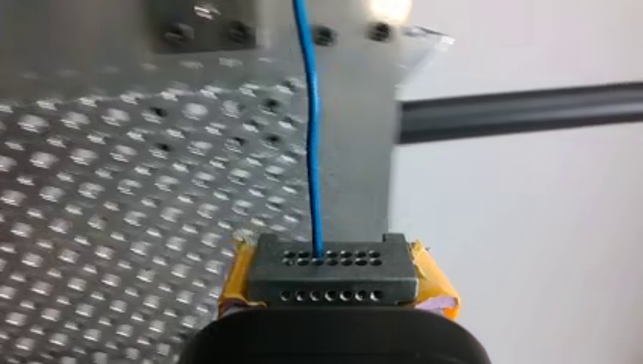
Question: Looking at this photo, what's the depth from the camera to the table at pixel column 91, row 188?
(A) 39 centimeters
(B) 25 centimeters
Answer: B

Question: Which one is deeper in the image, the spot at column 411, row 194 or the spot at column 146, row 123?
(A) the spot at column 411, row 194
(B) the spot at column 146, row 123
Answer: A

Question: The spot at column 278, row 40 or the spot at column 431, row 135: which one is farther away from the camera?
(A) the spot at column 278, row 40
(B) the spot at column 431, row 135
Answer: B

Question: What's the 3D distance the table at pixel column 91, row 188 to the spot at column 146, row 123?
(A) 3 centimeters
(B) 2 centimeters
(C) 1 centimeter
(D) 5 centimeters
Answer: D

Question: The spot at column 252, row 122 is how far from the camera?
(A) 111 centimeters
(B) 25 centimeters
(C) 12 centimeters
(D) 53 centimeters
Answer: B

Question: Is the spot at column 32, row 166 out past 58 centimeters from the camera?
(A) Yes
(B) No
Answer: B

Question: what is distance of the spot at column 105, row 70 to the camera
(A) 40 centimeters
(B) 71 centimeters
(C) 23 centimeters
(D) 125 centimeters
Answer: C

